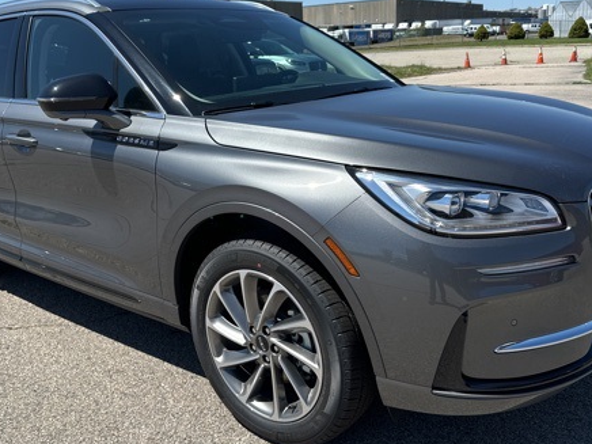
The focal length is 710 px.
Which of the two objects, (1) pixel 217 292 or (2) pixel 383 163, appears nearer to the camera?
(2) pixel 383 163

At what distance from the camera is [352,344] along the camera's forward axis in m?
2.54

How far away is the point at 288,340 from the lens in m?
2.78

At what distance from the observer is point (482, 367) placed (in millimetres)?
2374

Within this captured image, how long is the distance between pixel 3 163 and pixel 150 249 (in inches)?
51.8

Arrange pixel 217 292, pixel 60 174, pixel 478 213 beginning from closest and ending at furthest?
pixel 478 213
pixel 217 292
pixel 60 174

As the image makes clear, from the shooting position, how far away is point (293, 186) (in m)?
2.57

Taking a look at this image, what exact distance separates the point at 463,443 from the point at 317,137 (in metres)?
1.35

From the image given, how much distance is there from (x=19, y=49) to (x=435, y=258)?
2.84 m

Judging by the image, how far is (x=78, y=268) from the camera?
11.7ft

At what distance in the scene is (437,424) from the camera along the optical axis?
3.02m

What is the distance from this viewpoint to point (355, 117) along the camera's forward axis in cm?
288

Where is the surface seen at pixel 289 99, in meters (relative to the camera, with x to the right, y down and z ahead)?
(-0.03, -0.57, 3.28)

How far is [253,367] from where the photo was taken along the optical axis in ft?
9.80

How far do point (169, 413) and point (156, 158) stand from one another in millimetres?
1127

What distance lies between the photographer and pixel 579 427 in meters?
2.92

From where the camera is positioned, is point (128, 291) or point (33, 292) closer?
point (128, 291)

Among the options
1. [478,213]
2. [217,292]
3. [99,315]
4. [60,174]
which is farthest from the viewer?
[99,315]

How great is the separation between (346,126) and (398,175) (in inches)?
15.7

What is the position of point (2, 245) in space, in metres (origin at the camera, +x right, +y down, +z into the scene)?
(-1.70, 0.13, 4.12)

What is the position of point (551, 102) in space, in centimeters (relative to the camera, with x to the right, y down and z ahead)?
(130, -61, 362)

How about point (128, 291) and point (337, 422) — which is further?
point (128, 291)

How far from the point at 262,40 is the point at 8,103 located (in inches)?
57.1
